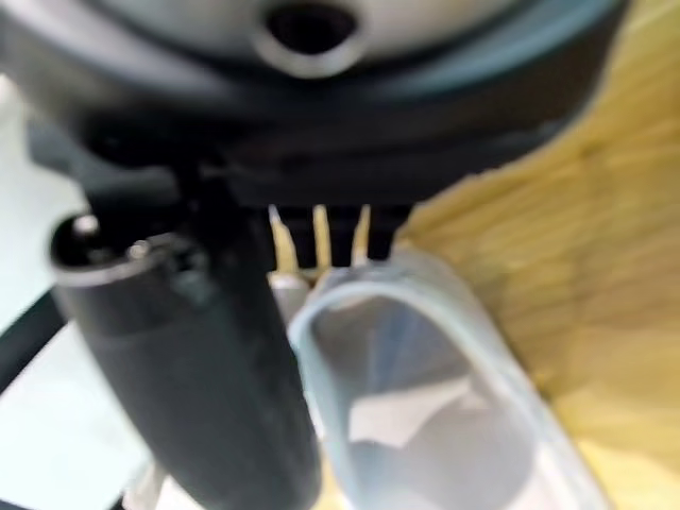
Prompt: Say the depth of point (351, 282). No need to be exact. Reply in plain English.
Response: The depth of point (351, 282) is 0.16 m.

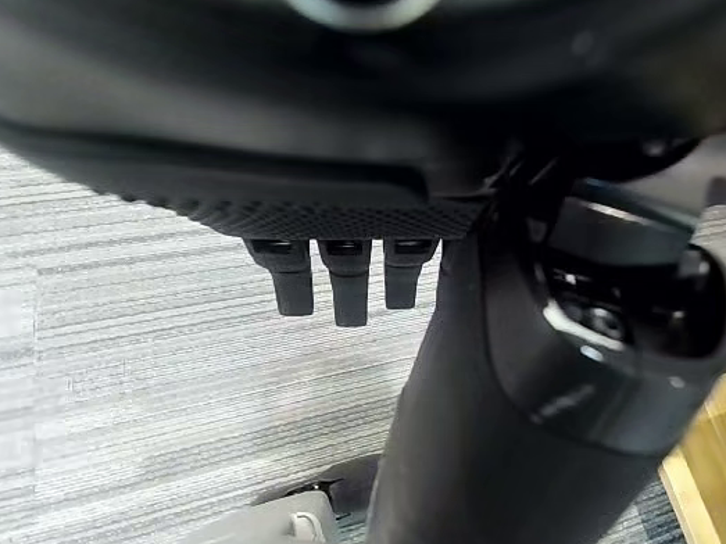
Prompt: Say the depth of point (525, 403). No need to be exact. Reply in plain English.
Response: The depth of point (525, 403) is 0.06 m.

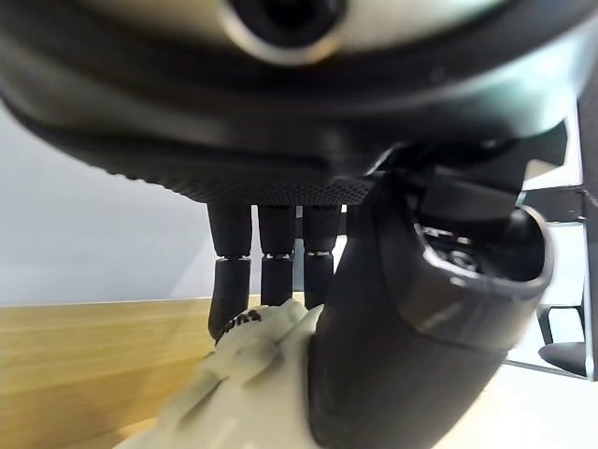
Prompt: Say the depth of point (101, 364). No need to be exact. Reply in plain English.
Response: The depth of point (101, 364) is 0.16 m.

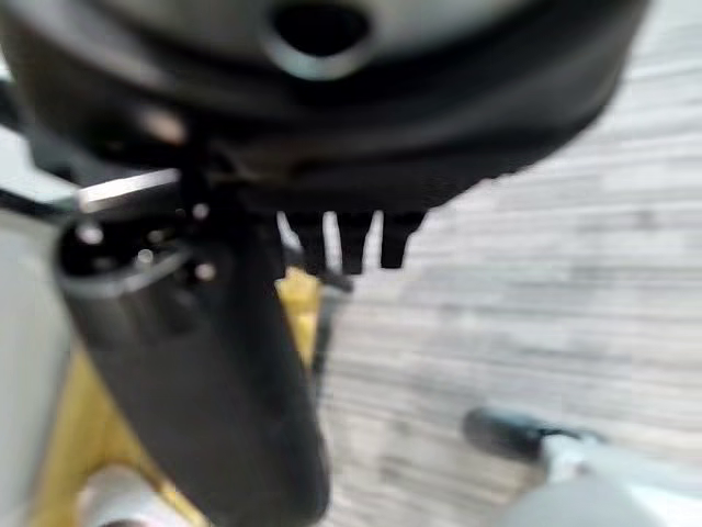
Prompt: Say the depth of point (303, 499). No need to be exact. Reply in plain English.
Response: The depth of point (303, 499) is 0.09 m.

